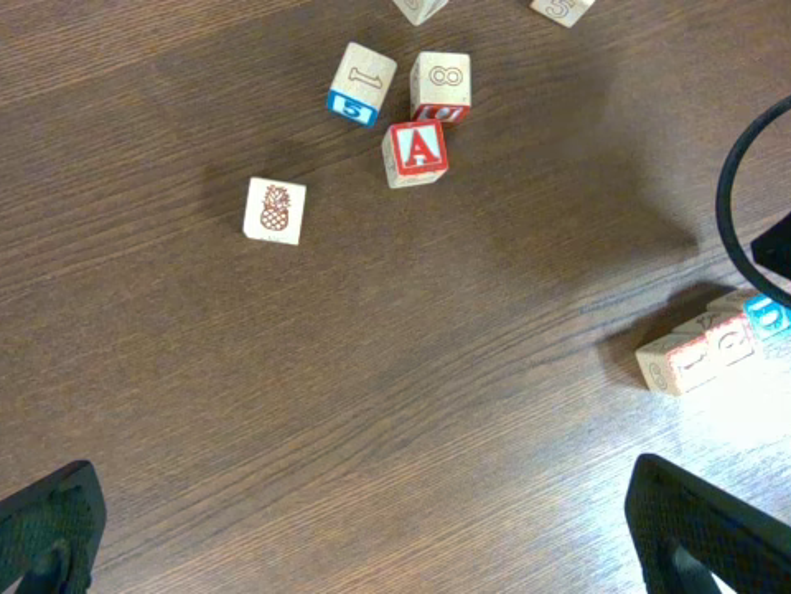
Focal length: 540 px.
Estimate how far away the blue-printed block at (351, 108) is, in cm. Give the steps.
Real span ≈ 3.0 cm
Endpoints: (328, 98), (375, 119)
Span in the image = sqrt((375 - 328)^2 + (119 - 98)^2) = 51 px
Depth = focal length * real span / span in the image = 540 * 3.0 / 51 = 31.8 cm
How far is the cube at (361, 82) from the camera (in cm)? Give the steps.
Real span ≈ 4.0 cm
Endpoints: (347, 118), (374, 51)
Span in the image = sqrt((374 - 347)^2 + (118 - 51)^2) = 72 px
Depth = focal length * real span / span in the image = 540 * 4.0 / 72 = 30.0 cm
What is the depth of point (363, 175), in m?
0.330
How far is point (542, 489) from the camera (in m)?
0.337
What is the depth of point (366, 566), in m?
0.320
